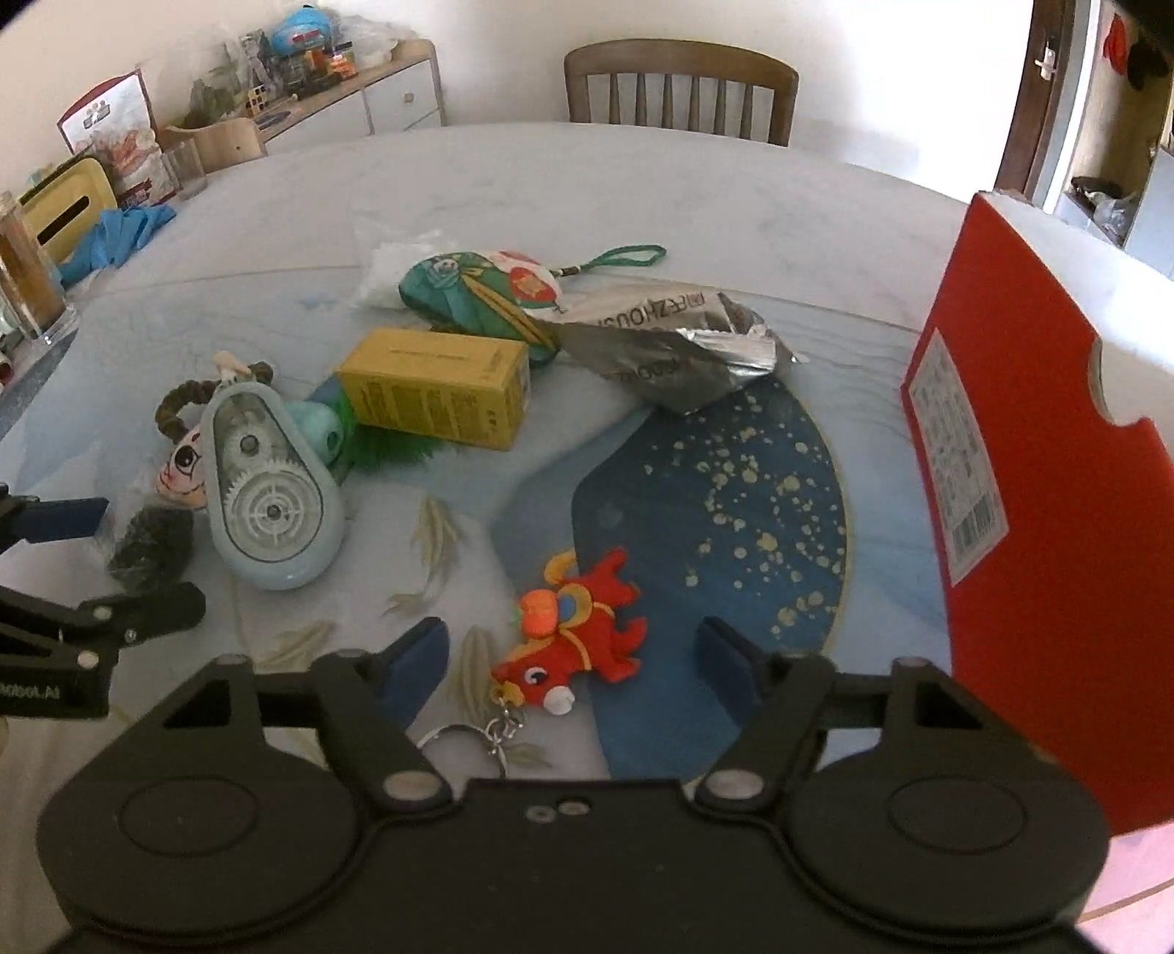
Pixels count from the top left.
Operator: Please compute the straight-line distance between the red box at (1025,511) and the yellow box at (462,389). I need it in mm. Roughly is fine. Don't use digits.
Robot: one hundred ninety millimetres
Operator: 93 millimetres of clearance, enough for the yellow box at (462,389)?
Robot: yes
Operator: The red box at (1025,511) or the yellow box at (462,389), which one's closer?
Robot: the red box
